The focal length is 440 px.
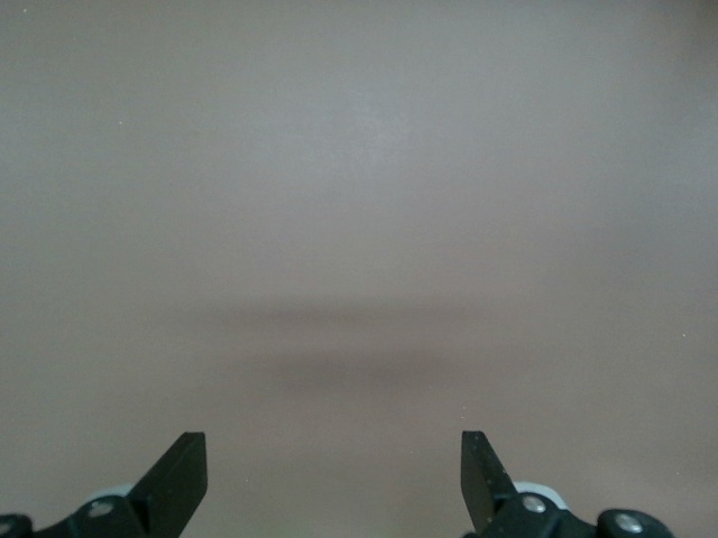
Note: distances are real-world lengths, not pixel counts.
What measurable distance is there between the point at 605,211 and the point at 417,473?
46.9 centimetres

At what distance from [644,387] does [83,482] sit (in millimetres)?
855

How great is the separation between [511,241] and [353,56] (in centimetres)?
32.4

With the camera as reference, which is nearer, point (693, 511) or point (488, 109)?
point (488, 109)

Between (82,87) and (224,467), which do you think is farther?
(224,467)

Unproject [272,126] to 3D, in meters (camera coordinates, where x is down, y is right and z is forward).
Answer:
(-0.195, -0.119, 0.570)

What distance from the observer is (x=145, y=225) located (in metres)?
0.59

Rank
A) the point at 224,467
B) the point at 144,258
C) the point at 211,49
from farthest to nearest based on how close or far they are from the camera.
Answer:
the point at 224,467 → the point at 144,258 → the point at 211,49

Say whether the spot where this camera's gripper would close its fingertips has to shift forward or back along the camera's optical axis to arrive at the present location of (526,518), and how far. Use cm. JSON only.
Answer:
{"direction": "back", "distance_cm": 6.6}

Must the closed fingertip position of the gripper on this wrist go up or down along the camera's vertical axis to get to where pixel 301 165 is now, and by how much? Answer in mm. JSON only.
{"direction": "up", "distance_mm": 207}

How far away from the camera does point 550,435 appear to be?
0.65 m

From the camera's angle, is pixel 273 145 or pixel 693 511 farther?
pixel 693 511

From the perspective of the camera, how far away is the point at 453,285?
2.008 feet

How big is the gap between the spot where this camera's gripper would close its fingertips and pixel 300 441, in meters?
0.52

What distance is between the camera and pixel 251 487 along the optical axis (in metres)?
0.66

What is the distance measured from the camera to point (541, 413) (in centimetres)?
64.7

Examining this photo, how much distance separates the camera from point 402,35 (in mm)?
554

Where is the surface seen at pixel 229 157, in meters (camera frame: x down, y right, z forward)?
(-0.155, -0.177, 0.576)

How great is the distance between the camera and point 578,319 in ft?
2.05

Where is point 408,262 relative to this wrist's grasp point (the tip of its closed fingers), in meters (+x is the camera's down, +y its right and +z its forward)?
(-0.078, 0.075, 0.441)

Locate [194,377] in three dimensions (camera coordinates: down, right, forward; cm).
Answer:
(14.9, -24.3, 62.6)

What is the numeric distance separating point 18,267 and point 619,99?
33.34 inches

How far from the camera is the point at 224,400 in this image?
2.078 feet

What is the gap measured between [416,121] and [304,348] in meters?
0.35

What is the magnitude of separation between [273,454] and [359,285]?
0.948 ft

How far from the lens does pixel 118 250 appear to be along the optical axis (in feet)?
1.95

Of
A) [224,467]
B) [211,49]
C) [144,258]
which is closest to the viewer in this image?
[211,49]
